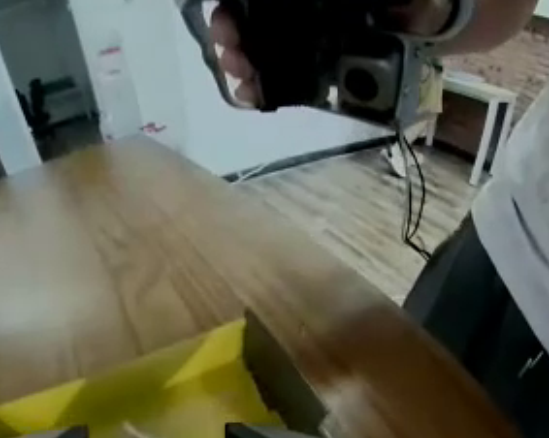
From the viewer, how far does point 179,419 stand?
16.0 centimetres

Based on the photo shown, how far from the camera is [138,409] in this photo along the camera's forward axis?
0.157 metres

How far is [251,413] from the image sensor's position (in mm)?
176

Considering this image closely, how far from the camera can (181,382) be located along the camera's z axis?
0.183 metres

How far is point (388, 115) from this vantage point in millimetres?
163

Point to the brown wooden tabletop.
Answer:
(99, 250)

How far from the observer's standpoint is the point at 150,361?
0.165 m
